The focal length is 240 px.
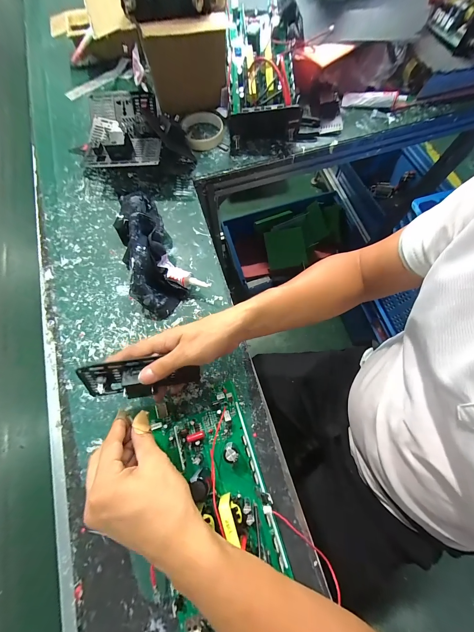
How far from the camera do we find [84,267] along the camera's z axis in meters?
0.395

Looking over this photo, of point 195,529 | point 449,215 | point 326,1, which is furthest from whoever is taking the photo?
point 326,1

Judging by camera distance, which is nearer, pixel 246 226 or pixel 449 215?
pixel 449 215

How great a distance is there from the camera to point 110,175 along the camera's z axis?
45.6 cm

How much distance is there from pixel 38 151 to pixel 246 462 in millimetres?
670

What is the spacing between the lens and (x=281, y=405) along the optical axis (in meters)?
0.488

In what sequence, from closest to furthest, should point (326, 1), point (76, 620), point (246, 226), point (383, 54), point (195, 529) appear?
point (195, 529), point (76, 620), point (326, 1), point (383, 54), point (246, 226)

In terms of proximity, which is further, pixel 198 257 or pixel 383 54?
pixel 383 54

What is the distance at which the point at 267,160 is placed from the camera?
466 millimetres

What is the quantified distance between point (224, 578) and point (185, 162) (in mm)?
570

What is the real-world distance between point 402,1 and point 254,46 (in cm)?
30.8

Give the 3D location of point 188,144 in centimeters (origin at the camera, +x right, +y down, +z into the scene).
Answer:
(-9.5, -33.7, 46.8)

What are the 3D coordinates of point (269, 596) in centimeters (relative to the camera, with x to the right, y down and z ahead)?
(2.5, 21.6, 18.3)

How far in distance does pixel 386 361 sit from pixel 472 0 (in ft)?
2.306

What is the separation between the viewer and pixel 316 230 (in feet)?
3.285

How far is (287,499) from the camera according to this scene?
11.70 inches

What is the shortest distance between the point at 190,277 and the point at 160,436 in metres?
0.225

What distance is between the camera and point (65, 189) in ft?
1.463

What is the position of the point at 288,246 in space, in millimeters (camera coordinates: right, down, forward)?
(221, -296, 1018)

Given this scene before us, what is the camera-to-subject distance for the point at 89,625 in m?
0.259

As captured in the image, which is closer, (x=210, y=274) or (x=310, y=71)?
(x=210, y=274)

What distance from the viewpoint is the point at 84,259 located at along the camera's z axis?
399 mm

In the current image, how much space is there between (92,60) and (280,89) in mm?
468
